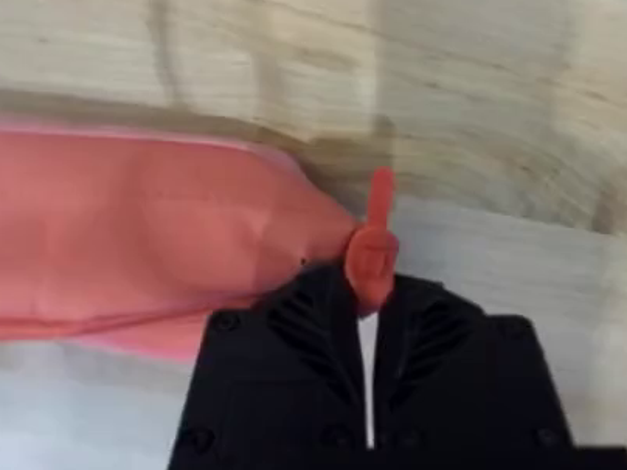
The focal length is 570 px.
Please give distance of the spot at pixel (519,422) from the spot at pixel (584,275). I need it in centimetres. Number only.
13.8

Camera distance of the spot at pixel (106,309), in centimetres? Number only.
20.3

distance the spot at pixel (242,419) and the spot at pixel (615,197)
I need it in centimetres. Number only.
17.7

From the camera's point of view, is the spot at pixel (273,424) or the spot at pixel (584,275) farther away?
spot at pixel (584,275)

